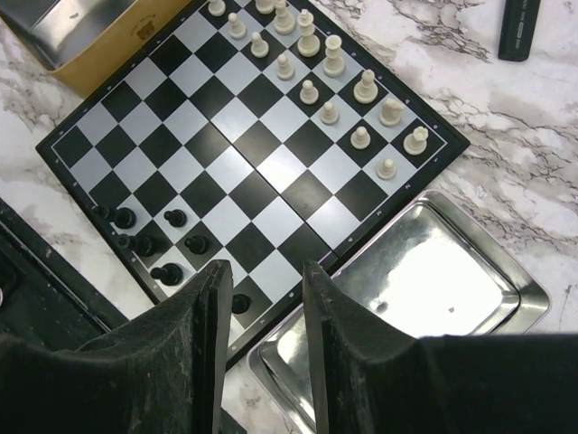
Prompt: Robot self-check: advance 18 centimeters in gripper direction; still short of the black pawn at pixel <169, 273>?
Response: nope

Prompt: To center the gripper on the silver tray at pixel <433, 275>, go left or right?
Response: right

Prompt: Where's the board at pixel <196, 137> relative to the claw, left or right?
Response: left

